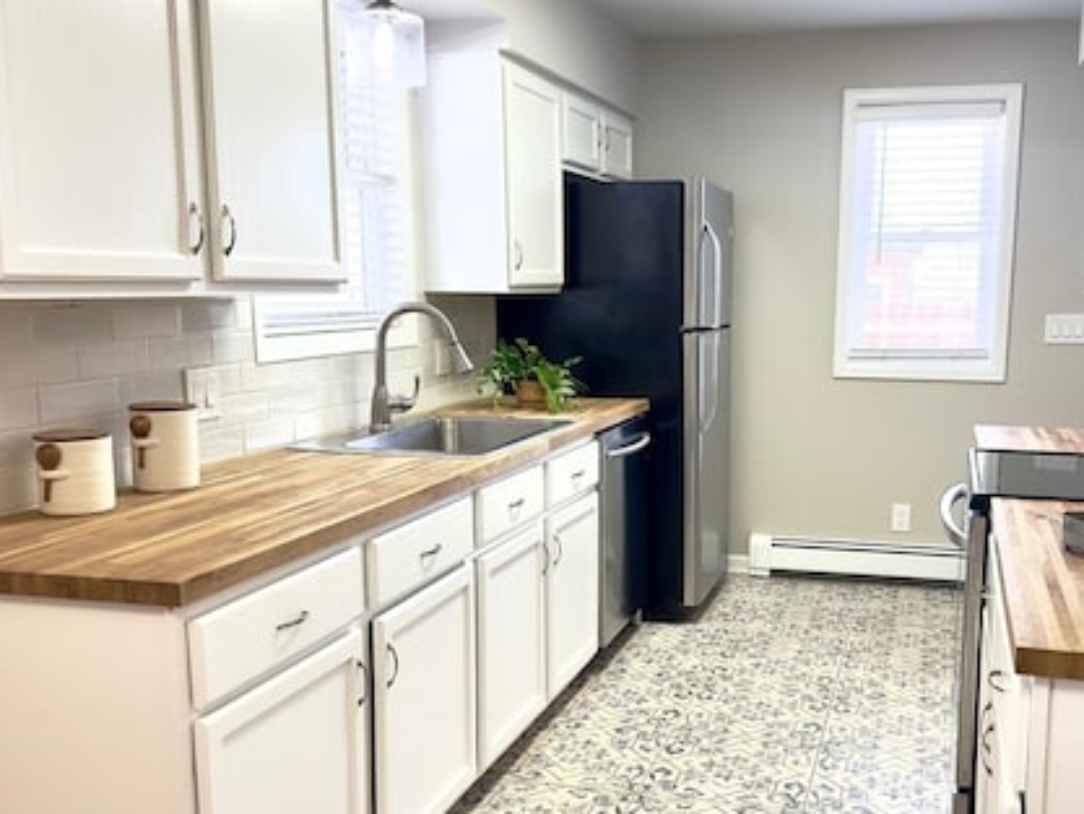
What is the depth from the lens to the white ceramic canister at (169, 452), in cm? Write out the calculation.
Edges: (164, 401), (164, 492)
Physical size parallel to the image plane: about 18.3 cm
Apparent size = 492 - 401 = 91 px
Focal length: about 1080 px
Depth = focal length * physical size / apparent size = 1080 * 18.3 / 91 = 217.2 cm
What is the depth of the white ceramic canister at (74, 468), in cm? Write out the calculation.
Edges: (74, 430), (74, 516)
Physical size parallel to the image plane: about 15.3 cm
Apparent size = 516 - 430 = 86 px
Depth = focal length * physical size / apparent size = 1080 * 15.3 / 86 = 192.1 cm
